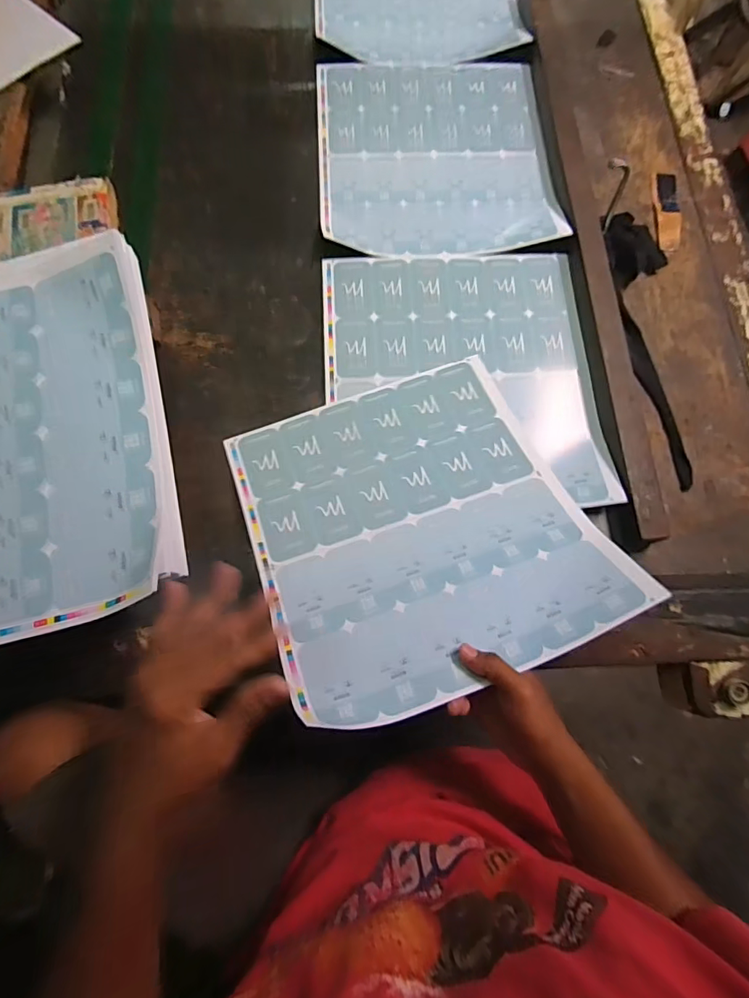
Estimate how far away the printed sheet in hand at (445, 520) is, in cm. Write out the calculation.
Edges: (296, 714), (665, 587)
True size ≈ 43.9 cm
Size in the image = sqrt((665 - 296)^2 + (714 - 587)^2) = 390 px
Focal length ≈ 480 px
Distance = focal length * true size / size in the image = 480 * 43.9 / 390 = 54.0 cm
